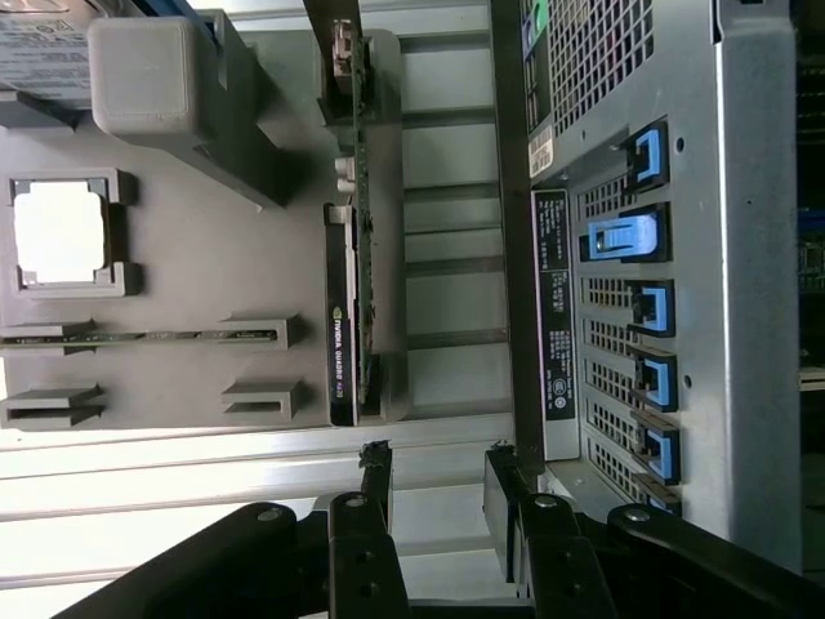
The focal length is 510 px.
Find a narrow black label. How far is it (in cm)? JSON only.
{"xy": [556, 310], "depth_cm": 26.4}
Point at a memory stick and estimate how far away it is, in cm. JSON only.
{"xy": [143, 338], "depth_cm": 26.1}
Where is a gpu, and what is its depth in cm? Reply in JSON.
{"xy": [351, 303], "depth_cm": 20.4}
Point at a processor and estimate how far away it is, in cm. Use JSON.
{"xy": [58, 232], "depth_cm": 25.7}
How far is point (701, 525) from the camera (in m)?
0.128
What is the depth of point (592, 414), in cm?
25.3
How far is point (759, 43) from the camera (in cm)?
10.7
